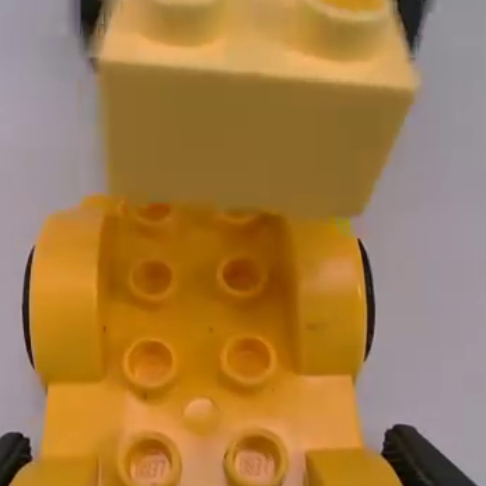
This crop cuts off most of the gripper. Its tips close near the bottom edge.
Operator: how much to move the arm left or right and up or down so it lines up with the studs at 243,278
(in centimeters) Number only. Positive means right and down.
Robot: [0.6, -2.6]
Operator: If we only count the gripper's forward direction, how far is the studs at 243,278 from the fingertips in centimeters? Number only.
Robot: 1.9
